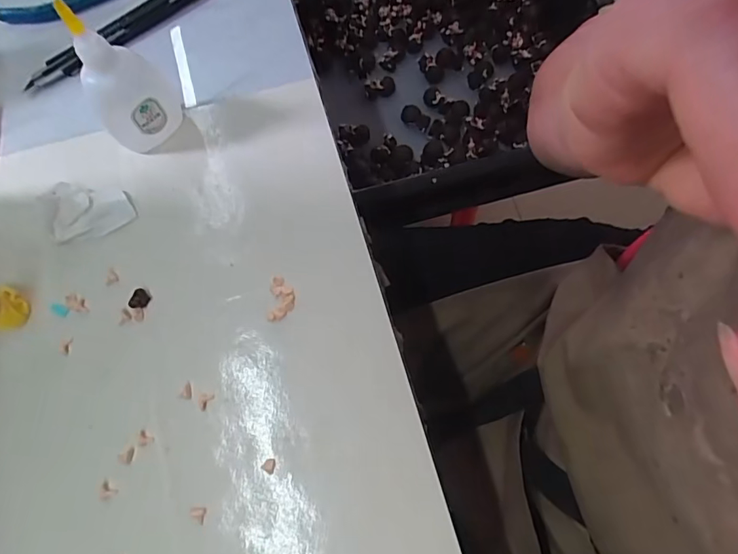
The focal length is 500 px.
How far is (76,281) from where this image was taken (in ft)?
0.946

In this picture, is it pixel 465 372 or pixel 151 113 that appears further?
pixel 465 372

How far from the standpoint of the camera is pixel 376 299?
0.290m

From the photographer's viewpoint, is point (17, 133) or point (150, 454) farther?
point (17, 133)

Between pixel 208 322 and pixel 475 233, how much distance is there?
1.073 ft

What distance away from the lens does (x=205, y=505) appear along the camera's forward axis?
10.24 inches

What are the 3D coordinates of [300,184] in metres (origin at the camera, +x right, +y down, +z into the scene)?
(-0.042, -0.058, 0.306)

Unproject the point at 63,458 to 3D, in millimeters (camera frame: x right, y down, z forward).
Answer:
(-157, 93, 265)

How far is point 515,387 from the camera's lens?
16.13 inches

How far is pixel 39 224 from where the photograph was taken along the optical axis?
29.2 cm

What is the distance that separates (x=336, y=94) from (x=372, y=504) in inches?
20.59

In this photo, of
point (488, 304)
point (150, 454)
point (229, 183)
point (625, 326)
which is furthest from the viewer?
point (488, 304)

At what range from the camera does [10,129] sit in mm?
317

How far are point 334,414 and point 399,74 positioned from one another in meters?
0.510

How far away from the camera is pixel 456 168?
500 millimetres

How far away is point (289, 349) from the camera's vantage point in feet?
0.918

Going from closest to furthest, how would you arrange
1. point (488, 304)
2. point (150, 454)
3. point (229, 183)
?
point (150, 454) → point (229, 183) → point (488, 304)

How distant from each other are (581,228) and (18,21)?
0.504m

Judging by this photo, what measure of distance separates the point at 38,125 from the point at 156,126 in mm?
87

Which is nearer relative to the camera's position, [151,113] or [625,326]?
[625,326]

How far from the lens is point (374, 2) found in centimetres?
66.2

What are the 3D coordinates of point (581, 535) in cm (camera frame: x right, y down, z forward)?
(15.3, 18.5, 37.1)

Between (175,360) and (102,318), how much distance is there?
4.9 centimetres
